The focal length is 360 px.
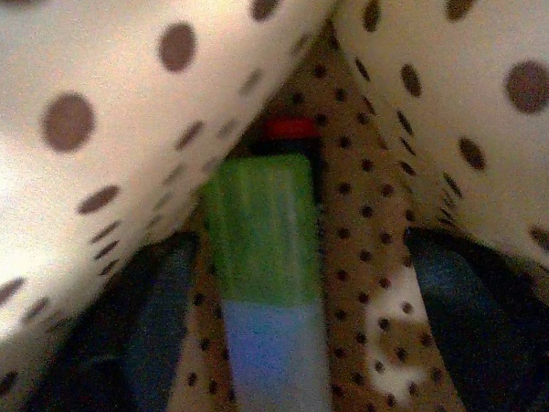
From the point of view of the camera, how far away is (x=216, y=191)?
0.10 m

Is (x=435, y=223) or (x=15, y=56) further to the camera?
(x=435, y=223)

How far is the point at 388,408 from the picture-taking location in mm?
127

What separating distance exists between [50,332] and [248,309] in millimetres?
54

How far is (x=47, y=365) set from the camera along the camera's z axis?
0.07 metres

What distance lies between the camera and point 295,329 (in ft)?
0.35

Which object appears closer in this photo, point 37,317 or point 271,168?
point 37,317

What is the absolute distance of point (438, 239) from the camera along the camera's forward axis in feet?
0.29

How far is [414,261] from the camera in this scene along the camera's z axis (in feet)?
0.32

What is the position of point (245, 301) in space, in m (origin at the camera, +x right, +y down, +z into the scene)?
(-0.009, 0.028, 0.107)

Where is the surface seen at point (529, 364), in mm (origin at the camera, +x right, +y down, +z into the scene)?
(42, 26, 59)

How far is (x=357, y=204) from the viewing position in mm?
119

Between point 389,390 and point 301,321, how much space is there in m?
0.05

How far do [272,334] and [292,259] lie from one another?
0.97 inches

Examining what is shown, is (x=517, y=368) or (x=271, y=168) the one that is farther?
(x=271, y=168)

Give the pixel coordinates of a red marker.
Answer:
(288, 130)

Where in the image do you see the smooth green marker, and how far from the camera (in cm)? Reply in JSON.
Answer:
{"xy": [261, 229], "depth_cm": 10.1}

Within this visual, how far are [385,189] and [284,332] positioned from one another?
54mm

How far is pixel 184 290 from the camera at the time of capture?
9.0cm
